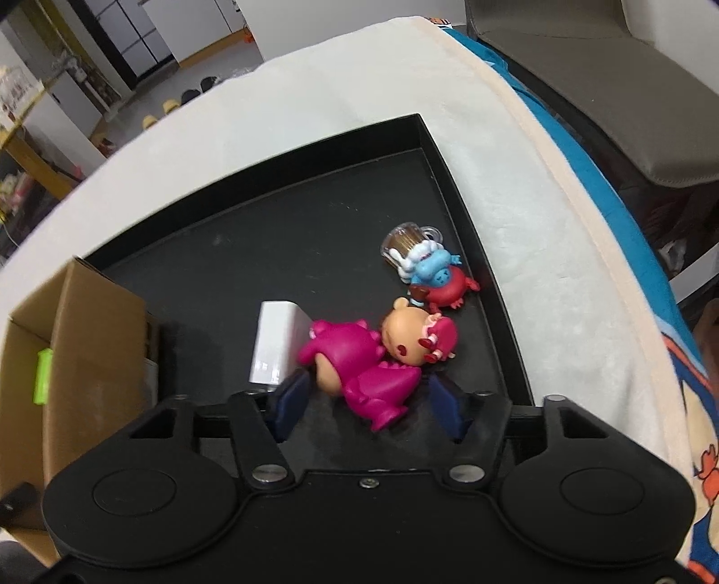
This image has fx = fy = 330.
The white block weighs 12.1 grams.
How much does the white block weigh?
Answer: The white block weighs 12.1 grams.
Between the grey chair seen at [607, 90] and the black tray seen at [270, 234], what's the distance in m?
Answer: 0.409 m
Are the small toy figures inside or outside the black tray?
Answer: Inside
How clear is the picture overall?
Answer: The picture is fairly clear, with the main objects easy to make out.
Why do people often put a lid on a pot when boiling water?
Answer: A lid keeps heat in, so the water boils faster.
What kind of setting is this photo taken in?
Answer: It looks like an indoor room with a cloth-covered table.
